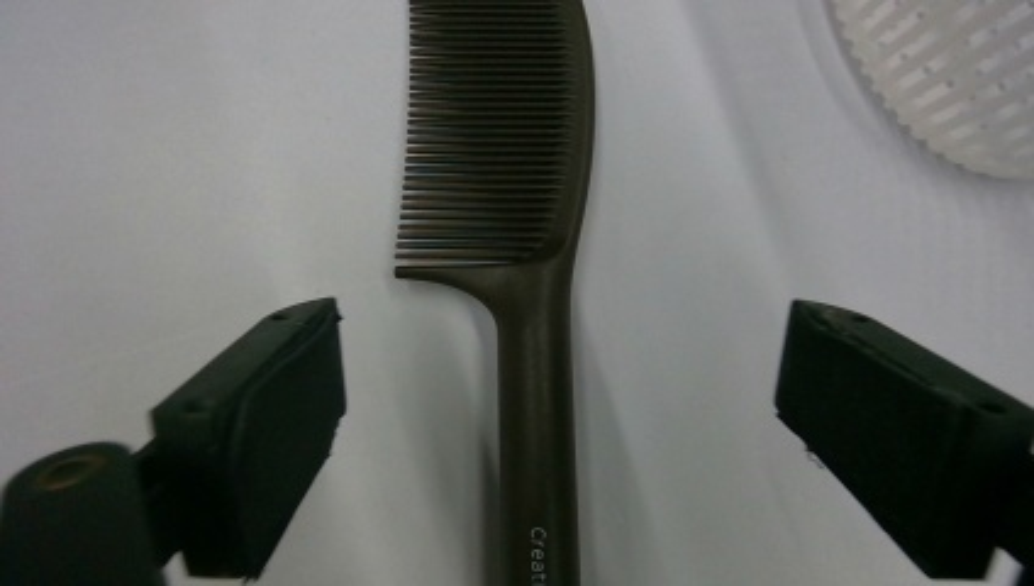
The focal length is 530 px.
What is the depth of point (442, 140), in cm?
14.4
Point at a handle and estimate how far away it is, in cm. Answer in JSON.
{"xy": [537, 401], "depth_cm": 12.7}
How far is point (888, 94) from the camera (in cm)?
15.8
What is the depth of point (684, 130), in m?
0.158
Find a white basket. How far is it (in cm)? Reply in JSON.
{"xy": [957, 103], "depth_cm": 14.6}
